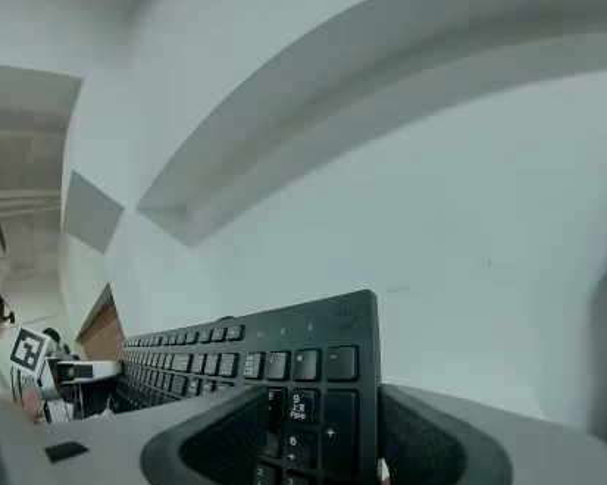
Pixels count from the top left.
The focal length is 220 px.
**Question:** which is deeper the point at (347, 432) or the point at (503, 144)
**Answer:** The point at (503, 144).

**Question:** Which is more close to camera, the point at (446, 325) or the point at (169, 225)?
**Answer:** The point at (446, 325).

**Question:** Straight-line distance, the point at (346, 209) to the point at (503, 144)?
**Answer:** 0.34 m.

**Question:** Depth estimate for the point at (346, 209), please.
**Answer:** 0.47 m.

